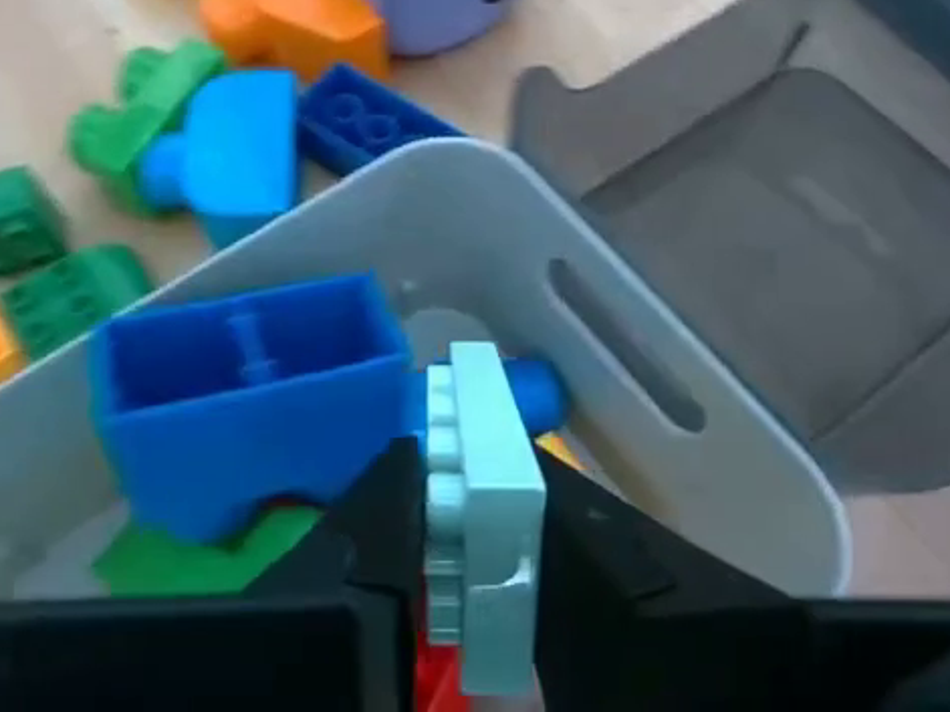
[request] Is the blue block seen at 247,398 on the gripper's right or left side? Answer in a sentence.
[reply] To line up with the blue block seen at 247,398, the gripper must shift left.
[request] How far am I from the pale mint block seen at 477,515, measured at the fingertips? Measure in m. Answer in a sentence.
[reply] The Euclidean distance from the gripper fingertips to the pale mint block seen at 477,515 is 0.032 m.
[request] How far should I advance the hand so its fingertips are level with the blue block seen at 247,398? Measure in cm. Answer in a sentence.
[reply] Along the tool axis, the blue block seen at 247,398 sits beyond the tool tip by 2.4 cm.
